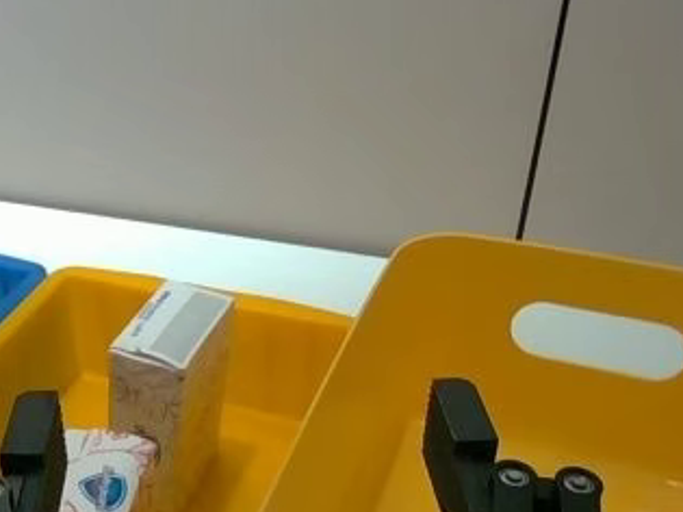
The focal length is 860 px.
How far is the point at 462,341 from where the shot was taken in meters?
0.458

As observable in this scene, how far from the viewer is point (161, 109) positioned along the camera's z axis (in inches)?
24.69

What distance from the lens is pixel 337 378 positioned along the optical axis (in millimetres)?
352

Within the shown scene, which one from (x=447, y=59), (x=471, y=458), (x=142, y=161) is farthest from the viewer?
(x=142, y=161)

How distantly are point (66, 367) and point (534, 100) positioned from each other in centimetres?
33.9

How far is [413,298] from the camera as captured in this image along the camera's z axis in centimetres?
43.5

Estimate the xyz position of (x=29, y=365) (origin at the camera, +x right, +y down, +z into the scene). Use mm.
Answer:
(-166, 58, 434)

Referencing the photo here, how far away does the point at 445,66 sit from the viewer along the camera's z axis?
57.6 cm

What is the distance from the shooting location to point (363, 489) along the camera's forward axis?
0.416 meters

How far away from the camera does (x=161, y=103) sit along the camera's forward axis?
2.048ft

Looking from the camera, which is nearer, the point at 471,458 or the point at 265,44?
the point at 471,458

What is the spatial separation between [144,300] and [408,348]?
0.143 metres

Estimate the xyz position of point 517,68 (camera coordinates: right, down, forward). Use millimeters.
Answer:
(108, -118, 568)

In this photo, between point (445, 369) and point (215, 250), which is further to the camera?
point (215, 250)

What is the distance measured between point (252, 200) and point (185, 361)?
311mm

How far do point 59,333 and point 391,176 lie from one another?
10.56 inches

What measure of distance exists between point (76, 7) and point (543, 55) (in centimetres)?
31.8

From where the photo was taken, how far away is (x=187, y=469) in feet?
1.307

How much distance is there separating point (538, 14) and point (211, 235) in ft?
0.918

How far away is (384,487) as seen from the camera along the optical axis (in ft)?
1.431

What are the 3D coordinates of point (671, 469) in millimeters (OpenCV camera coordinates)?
(168, 111, 460)

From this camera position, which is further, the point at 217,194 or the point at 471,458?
the point at 217,194

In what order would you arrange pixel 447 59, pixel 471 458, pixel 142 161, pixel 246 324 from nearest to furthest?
pixel 471 458 < pixel 246 324 < pixel 447 59 < pixel 142 161
